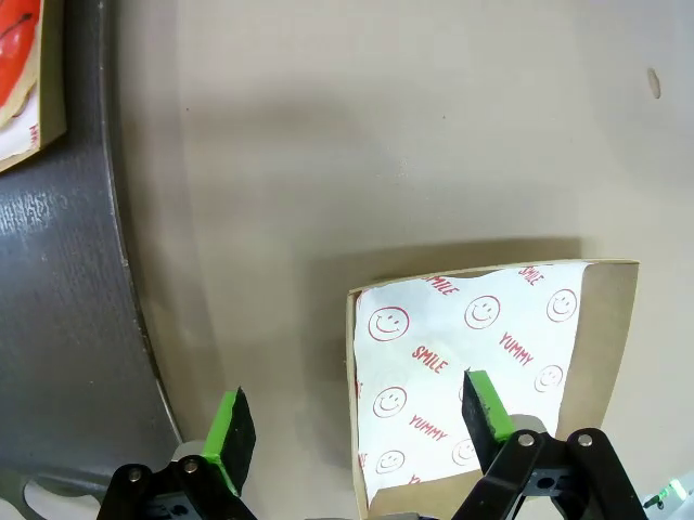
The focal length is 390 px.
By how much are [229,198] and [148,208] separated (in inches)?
1.46

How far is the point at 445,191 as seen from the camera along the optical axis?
6.23 inches

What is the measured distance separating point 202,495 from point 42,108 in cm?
14.1

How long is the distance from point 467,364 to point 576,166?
0.109 m

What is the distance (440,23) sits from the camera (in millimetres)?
137

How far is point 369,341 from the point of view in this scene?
0.551ft

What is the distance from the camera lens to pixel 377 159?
0.153 meters

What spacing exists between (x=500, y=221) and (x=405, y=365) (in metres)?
0.079

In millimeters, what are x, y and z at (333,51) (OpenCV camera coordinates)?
(-5, -84, 139)

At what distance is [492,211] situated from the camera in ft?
0.532

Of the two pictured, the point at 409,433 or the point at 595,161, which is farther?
the point at 409,433

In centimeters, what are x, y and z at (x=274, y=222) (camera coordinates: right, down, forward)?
(-2.9, -1.8, 15.8)

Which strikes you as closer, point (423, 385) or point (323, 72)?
point (323, 72)

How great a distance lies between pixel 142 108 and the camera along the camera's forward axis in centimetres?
13.9

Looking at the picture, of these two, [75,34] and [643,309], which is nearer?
[75,34]

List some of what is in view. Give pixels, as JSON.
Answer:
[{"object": "red donut", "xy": [18, 44]}]

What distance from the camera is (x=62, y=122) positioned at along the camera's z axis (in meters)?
0.128

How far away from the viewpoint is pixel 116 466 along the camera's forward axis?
0.191 metres
